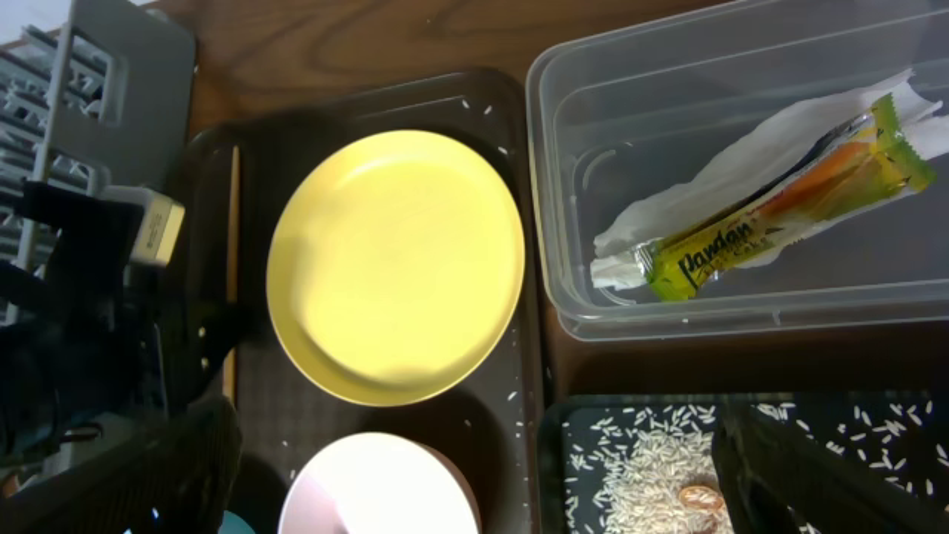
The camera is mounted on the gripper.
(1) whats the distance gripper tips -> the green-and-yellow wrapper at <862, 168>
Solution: 0.241m
